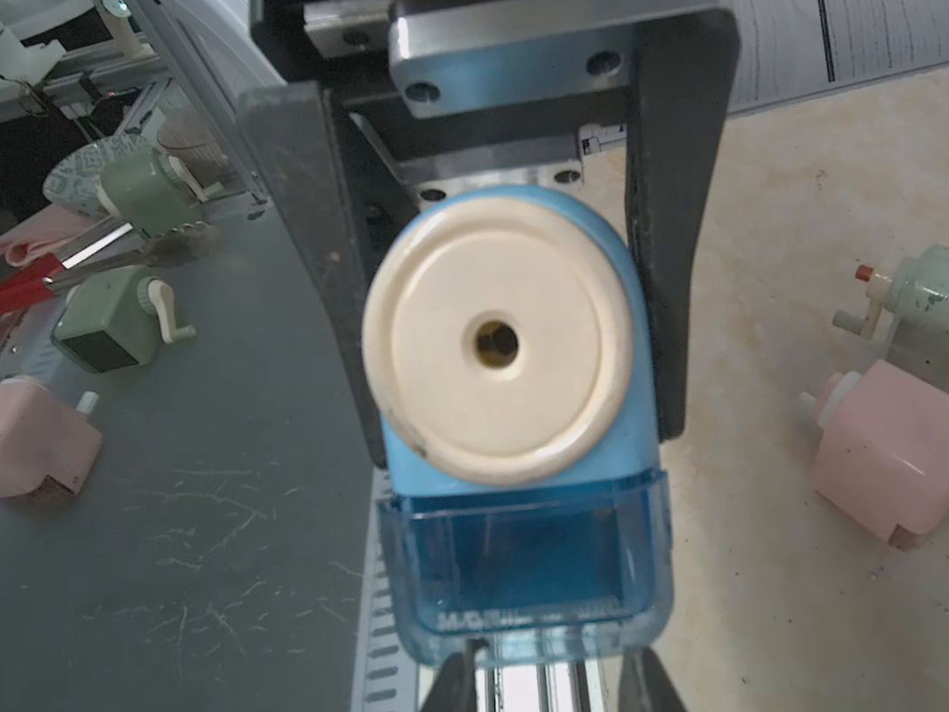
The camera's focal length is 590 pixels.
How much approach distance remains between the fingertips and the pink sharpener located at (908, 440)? 17.5 cm
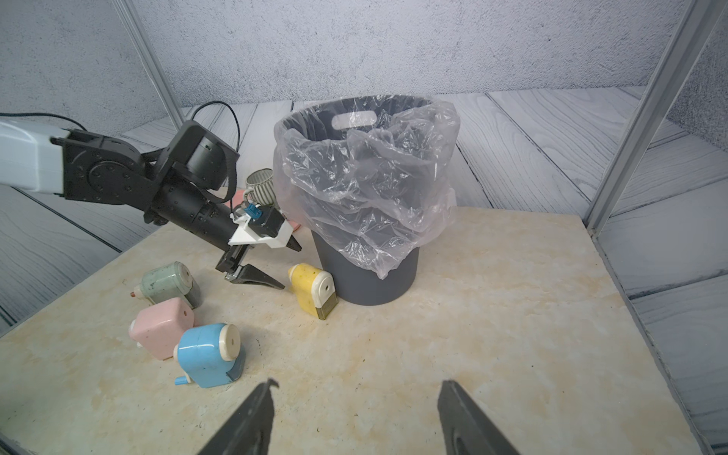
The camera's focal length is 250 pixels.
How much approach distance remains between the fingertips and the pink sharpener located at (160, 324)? 22.5 cm
